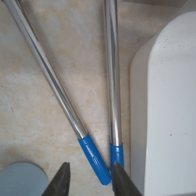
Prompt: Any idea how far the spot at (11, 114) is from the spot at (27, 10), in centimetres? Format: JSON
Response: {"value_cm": 17.4}

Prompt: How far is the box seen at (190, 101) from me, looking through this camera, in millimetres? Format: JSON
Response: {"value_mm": 235}

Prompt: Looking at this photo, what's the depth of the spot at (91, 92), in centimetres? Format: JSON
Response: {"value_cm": 21.0}

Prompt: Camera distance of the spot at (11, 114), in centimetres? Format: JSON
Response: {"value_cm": 19.3}

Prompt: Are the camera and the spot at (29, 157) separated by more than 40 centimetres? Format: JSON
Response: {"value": false}

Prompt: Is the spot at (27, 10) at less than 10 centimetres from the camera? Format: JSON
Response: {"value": false}

